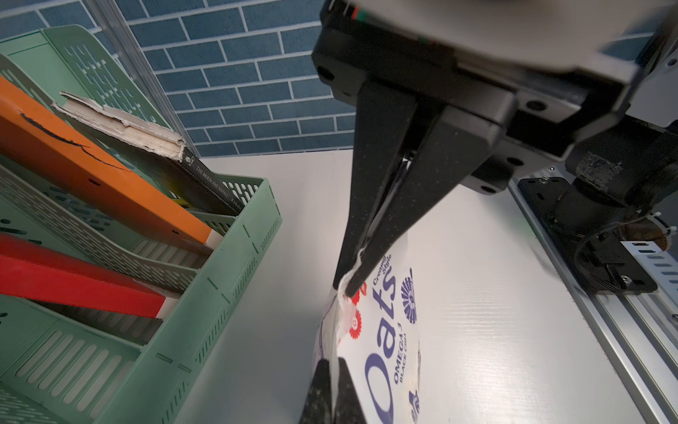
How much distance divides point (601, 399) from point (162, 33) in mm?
821

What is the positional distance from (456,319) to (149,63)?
733 mm

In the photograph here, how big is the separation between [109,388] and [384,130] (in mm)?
396

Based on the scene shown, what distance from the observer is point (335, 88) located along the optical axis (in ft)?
0.33

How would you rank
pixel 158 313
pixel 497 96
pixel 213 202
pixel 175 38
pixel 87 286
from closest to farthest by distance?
pixel 497 96, pixel 87 286, pixel 158 313, pixel 213 202, pixel 175 38

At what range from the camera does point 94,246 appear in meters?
0.31

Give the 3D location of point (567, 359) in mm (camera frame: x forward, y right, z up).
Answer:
(251, 251, -131)

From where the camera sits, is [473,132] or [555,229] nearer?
[473,132]

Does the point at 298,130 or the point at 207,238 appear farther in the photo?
the point at 298,130

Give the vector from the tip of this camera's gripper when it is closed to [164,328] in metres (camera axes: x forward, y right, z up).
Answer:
(0.127, -0.156, -0.038)

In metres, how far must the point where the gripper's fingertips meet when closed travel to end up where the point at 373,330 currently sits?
0.03

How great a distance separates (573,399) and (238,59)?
2.280 ft

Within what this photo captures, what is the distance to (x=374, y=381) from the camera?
0.11 m

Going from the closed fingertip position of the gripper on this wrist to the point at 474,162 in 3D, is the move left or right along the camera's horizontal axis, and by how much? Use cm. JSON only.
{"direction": "right", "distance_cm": 4.4}

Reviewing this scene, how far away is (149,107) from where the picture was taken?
332 millimetres

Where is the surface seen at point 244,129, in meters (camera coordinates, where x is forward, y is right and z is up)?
(0.601, -0.221, 0.232)

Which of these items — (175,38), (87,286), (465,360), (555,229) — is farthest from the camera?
(175,38)

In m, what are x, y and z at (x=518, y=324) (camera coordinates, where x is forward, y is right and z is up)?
(0.278, 0.220, -0.106)

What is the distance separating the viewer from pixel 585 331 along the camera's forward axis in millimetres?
267

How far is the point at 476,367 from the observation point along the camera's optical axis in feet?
0.84

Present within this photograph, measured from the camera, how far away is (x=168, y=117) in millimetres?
566

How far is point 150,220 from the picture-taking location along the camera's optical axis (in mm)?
253

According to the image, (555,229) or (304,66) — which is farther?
(304,66)

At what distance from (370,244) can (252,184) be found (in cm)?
30.3

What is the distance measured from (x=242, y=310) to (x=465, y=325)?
11.11 inches

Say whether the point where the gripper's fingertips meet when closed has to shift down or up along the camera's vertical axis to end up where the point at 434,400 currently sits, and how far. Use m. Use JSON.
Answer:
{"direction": "down", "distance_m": 0.114}

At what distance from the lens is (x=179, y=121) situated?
59.7 centimetres
